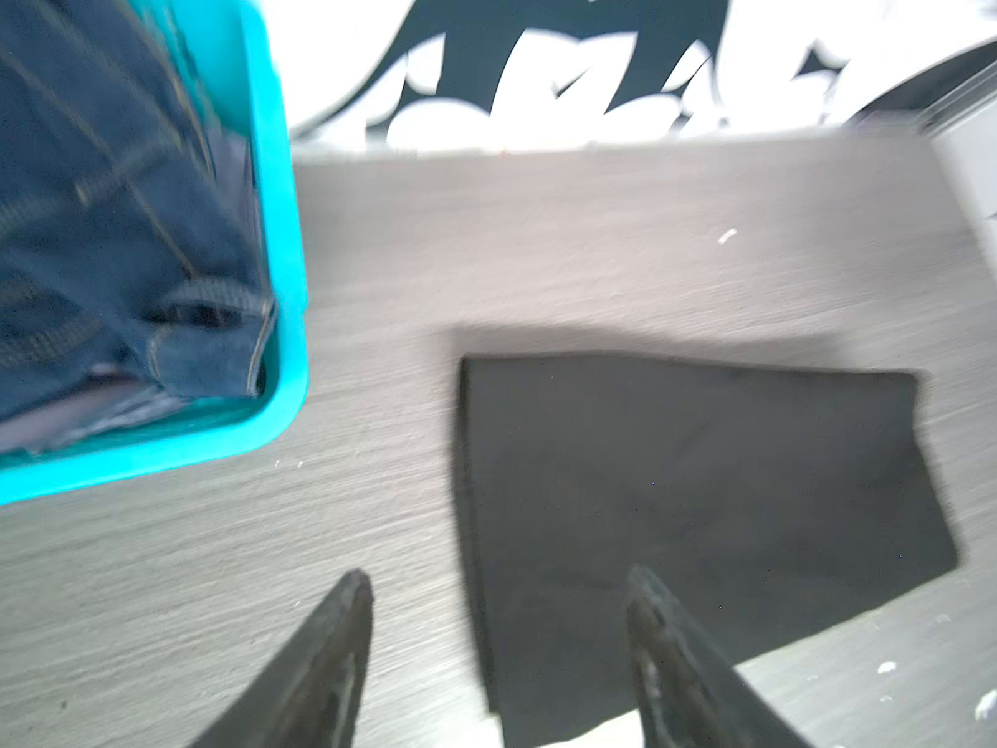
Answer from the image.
1. Turned upside down, would this picture show the pale skirt @ 42,427 on the gripper's right?
[A] yes [B] no
[A] yes
2. Someone sharing the camera's viewpoint is told to glance toward the pale skirt @ 42,427. With 12 o'clock straight ahead, should they glance nearer 9 o'clock or 3 o'clock?
[A] 3 o'clock [B] 9 o'clock
[B] 9 o'clock
3. If this photo were mirrored left to right, would the denim skirt @ 42,226 end up on the right half?
[A] no [B] yes
[B] yes
